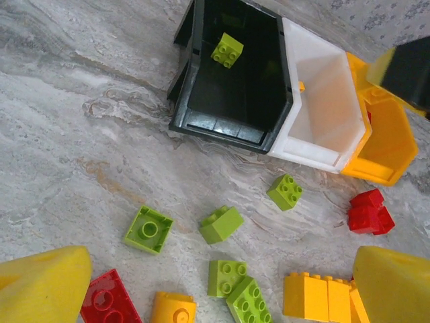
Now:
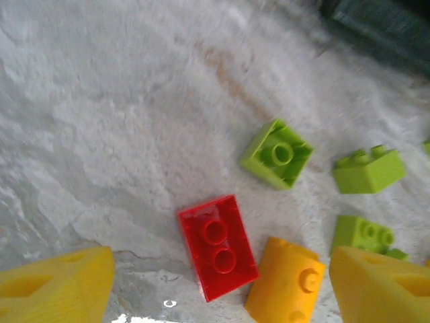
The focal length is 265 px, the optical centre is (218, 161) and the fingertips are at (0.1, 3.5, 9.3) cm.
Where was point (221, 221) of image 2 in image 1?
[107, 291]
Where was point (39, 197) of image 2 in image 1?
out of view
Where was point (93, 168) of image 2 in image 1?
out of view
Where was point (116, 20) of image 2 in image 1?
[8, 155]
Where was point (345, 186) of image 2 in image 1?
[208, 238]
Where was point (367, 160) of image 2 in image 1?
[214, 218]
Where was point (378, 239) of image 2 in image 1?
[235, 272]
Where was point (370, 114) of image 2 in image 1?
[223, 180]
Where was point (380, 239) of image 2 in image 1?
[237, 272]
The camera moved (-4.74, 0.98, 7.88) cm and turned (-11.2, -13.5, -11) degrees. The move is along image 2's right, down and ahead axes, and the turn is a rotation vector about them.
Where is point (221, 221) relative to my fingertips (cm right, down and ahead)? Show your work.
In image 1: (107, 291)
Lens distortion: small
Without the rotation = (107, 291) rotated by (11.2, 13.5, 11) degrees = (164, 211)
Disparity in x = 164 - 221 = -57 px
Pixels from centre = 164 - 218 = -54 px
Depth = (focal length × move right - pixels from centre × move ahead) / disparity = (265 × (-4.74) - (-54) × 7.88) / (-57) = (-1256.1 - (-425.52)) / (-57) = -830.58 / (-57) = 14.6 cm
Right of the camera = (x - centre x) × depth / focal length = (221 - 218) × 14.6 / 265 = 0.2 cm
Down from the camera = (y - centre y) × depth / focal length = (221 - 161) × 14.6 / 265 = 3.3 cm
Offset = (right, down, depth) - fingertips = (0.2, 3.3, 14.6) - (0.1, 3.5, 9.3) = (0.1, -0.2, 5.3) cm
Between the fingers? no
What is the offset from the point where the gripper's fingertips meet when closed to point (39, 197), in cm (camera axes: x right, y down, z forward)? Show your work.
In image 1: out of view, so can't triangulate
Depth ≈ 13.6 cm
Right of the camera = (x - centre x) × depth / focal length = (39 - 218) × 13.6 / 265 = -9.2 cm
Down from the camera = (y - centre y) × depth / focal length = (197 - 161) × 13.6 / 265 = 1.8 cm
Offset = (right, down, depth) - fingertips = (-9.2, 1.8, 13.6) - (0.1, 3.5, 9.3) = (-9.3, -1.7, 4.3) cm
Between the fingers? no
